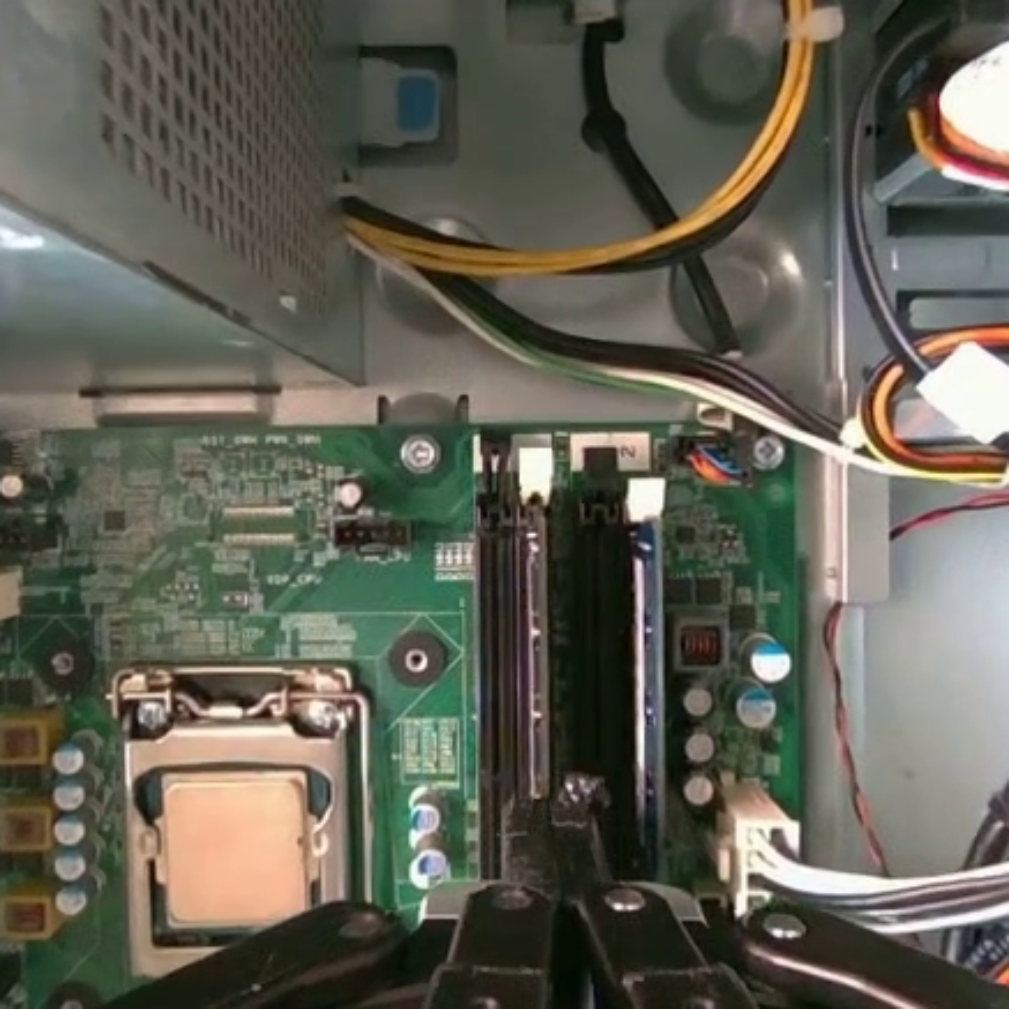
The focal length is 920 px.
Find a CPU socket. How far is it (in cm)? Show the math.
Pixel: (248, 788)
Edges: (125, 824), (369, 806)
Size in the image = √((369 − 125)² + (824 − 806)²) = 245 px
Actual size ≈ 5.0 cm
Depth = focal length × actual size / size in the image = 920 × 5.0 / 245 = 18.8 cm
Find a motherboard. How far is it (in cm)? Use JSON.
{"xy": [135, 696], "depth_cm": 18.9}
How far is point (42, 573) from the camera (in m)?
0.193
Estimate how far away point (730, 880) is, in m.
0.173
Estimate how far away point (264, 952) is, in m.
0.098
